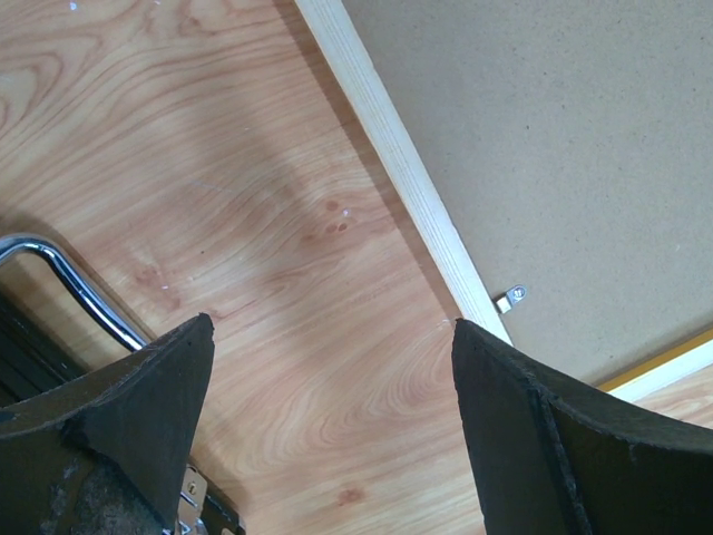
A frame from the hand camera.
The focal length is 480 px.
Operator: Please tell me the depth of point (201, 396) as seen from the camera. Tell me briefly.
Robot: Roughly 5.2 inches.
Operator: Please tell me the depth of point (563, 54) as seen from the camera. Tell me briefly.
Robot: Roughly 8.2 inches.
Operator: Please tell me the depth of point (337, 49) as seen from the camera. Tell me briefly.
Robot: Roughly 7.2 inches.
Operator: Please tell me the depth of point (300, 103) as seen from the camera. Tell me briefly.
Robot: Roughly 8.0 inches.
Operator: Please tell me the depth of point (295, 152) as seen from the camera. Tell me briefly.
Robot: Roughly 8.2 inches.
Operator: Please tell me the depth of point (126, 50) as seen from the camera. Tell me briefly.
Robot: Roughly 7.3 inches.
Operator: Distance between point (563, 54) and point (514, 126) please
Tell me briefly.
Robot: 1.4 inches
Operator: In this picture, how far from the camera is point (514, 126)? Tell me briefly.
Robot: The depth is 8.5 inches.
